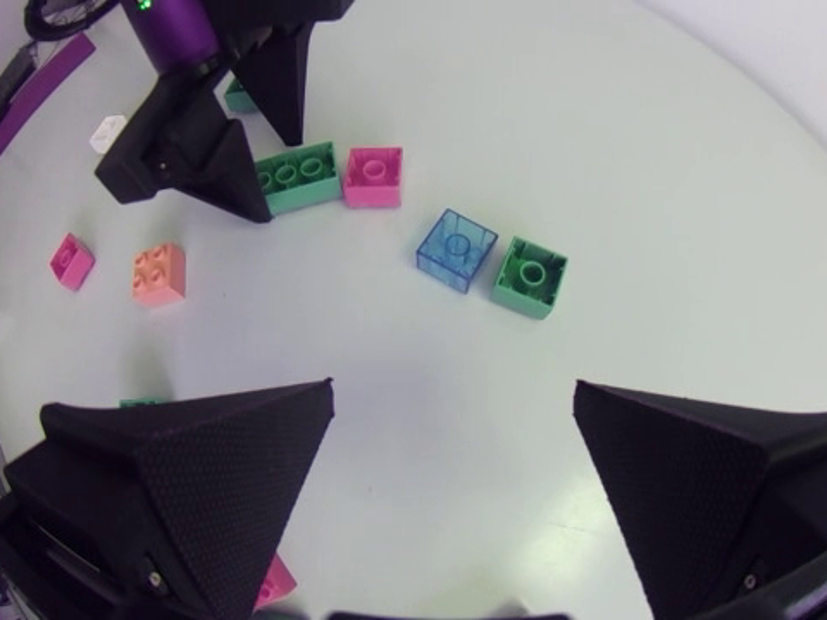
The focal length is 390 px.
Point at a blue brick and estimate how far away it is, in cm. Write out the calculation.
Pixel: (452, 252)
Endpoints: (430, 235), (481, 264)
Span in pixels = sqrt((481 - 430)^2 + (264 - 235)^2) = 59 px
True span: about 3.0 cm
Depth = focal length * true span / span in pixels = 390 * 3.0 / 59 = 19.8 cm
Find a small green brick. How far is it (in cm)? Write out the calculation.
Pixel: (533, 267)
Endpoints: (517, 310), (543, 248)
Span in pixels = sqrt((543 - 517)^2 + (310 - 248)^2) = 67 px
True span: about 3.6 cm
Depth = focal length * true span / span in pixels = 390 * 3.6 / 67 = 21.0 cm
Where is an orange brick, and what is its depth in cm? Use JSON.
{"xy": [157, 264], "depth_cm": 18.4}
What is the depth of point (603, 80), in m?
0.297
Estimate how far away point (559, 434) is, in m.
0.187
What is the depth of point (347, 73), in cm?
27.5
